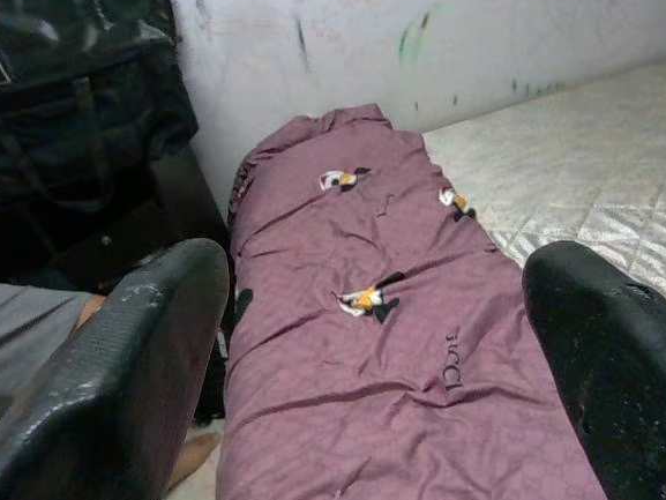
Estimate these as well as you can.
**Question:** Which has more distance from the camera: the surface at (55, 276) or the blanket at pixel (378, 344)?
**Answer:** The surface at (55, 276)

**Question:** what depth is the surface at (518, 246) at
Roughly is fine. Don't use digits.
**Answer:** Seventy-five centimetres

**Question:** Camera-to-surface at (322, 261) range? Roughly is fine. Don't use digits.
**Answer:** Eighty-four centimetres

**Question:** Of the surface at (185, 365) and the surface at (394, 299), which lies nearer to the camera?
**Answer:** The surface at (185, 365)

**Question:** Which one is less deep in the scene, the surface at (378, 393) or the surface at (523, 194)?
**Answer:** The surface at (378, 393)

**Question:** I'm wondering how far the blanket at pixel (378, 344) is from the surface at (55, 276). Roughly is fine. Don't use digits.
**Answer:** Seventy-nine centimetres

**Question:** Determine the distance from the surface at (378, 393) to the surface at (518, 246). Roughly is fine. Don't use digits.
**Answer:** Thirty-six centimetres

